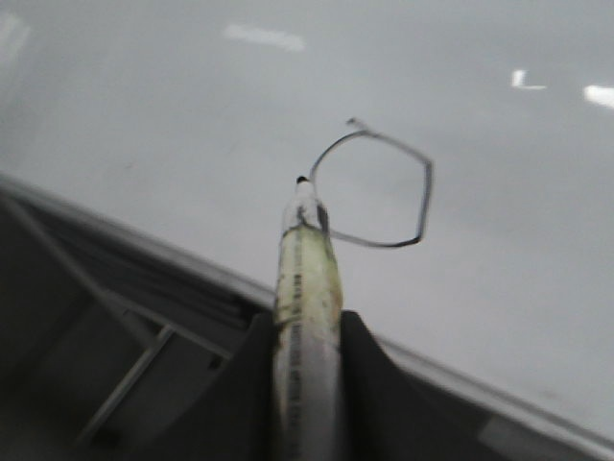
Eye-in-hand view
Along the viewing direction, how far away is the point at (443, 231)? 0.342 meters.
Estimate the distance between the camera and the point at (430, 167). 0.333 meters.
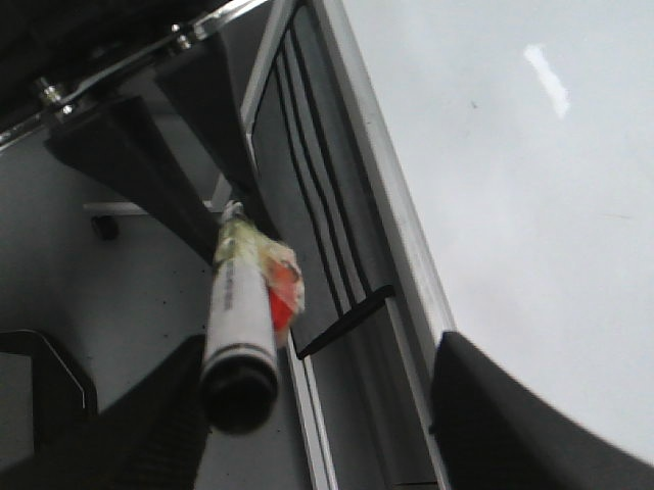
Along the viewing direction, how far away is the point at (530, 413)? 0.081 meters.
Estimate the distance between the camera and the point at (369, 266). 0.511 meters.
